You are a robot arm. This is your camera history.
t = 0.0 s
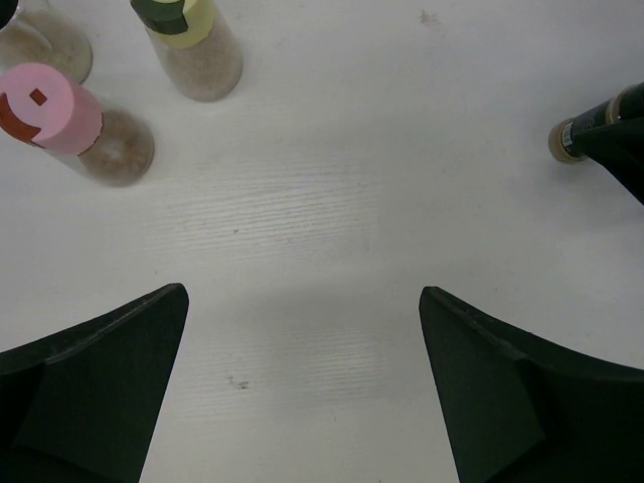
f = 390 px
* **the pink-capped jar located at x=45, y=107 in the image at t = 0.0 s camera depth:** 8.7 inches.
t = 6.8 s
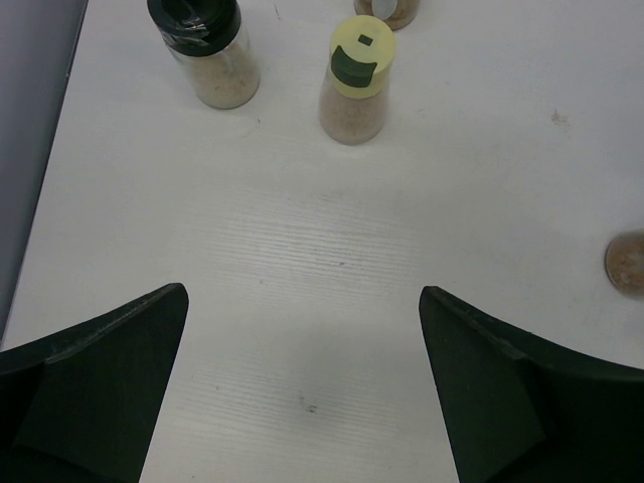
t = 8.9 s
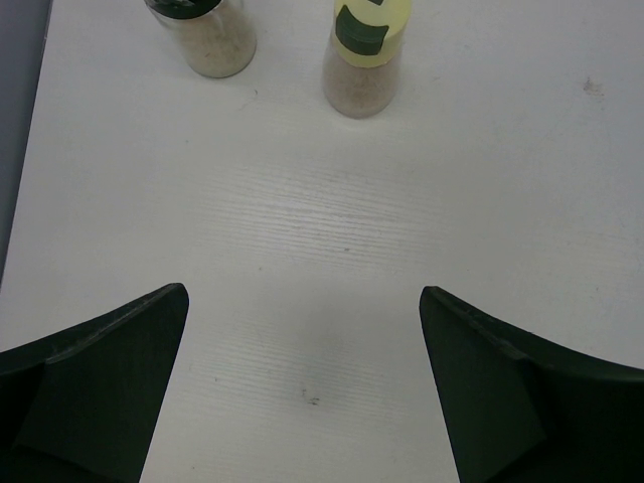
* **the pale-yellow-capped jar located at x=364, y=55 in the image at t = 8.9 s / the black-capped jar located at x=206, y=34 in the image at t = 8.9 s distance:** 4.6 inches.
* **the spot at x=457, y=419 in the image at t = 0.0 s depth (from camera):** 4.4 inches.
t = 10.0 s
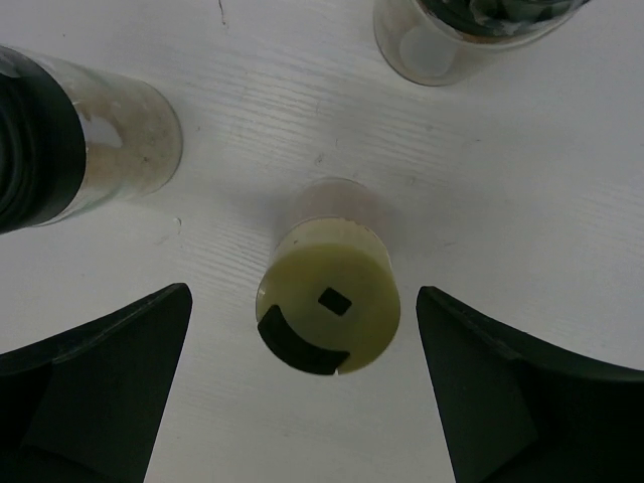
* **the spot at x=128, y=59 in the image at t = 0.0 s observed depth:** 13.0 inches.
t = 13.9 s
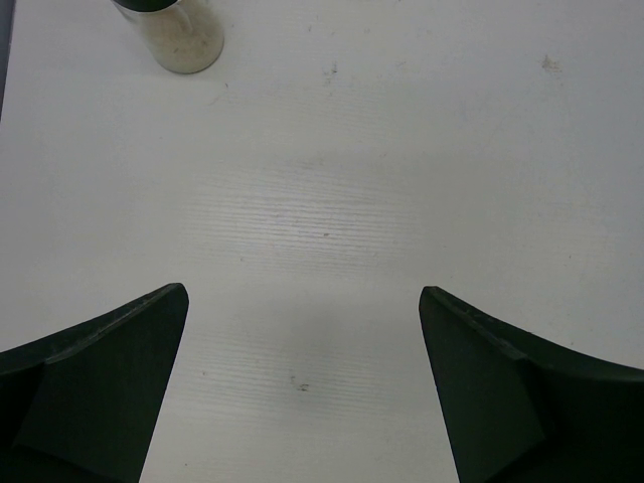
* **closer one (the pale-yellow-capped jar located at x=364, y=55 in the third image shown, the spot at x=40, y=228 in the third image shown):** The pale-yellow-capped jar located at x=364, y=55 in the third image shown.
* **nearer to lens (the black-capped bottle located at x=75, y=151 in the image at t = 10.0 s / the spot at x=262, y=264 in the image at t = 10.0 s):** The black-capped bottle located at x=75, y=151 in the image at t = 10.0 s.
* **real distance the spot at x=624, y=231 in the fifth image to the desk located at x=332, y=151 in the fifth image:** 10.3 inches.
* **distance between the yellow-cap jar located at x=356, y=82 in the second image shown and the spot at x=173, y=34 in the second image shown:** 5.2 inches.
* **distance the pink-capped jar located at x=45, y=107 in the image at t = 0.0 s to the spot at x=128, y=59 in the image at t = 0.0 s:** 5.2 inches.
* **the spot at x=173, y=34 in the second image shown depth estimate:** 10.7 inches.
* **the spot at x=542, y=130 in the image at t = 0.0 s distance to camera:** 13.6 inches.
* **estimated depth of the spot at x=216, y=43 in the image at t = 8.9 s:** 11.5 inches.
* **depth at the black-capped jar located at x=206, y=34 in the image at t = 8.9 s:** 10.9 inches.
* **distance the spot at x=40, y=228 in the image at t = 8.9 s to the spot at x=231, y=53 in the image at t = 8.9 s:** 8.8 inches.
